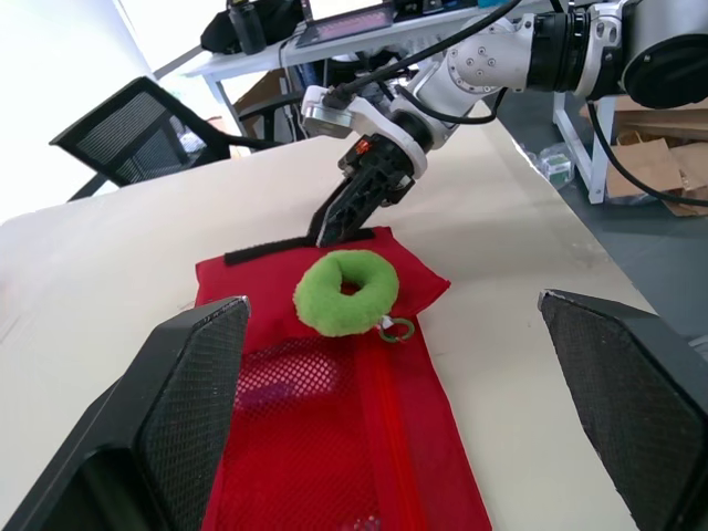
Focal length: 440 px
What is the direct line distance between the red zipper seen at (388, 441) and pixel (672, 64)? Use a full sentence.
=> The estimated distance from pixel (672, 64) to the red zipper seen at (388, 441) is 0.291 meters.
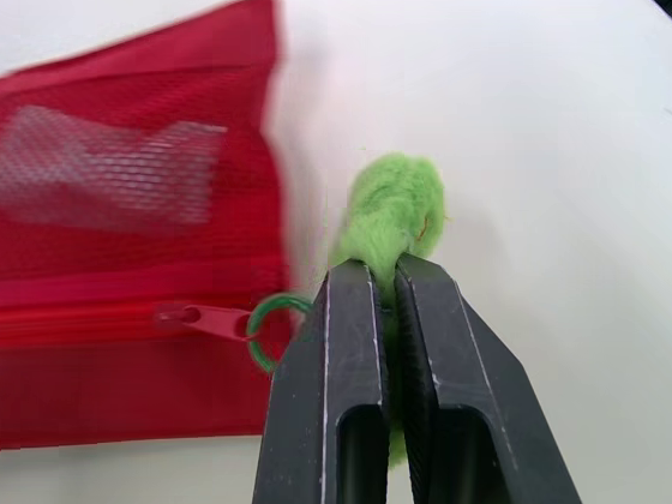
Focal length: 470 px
What is the direct line distance between pixel (77, 109) and pixel (106, 174)? Use a full sentence.
=> The estimated distance from pixel (106, 174) to pixel (77, 109) is 0.035 meters.
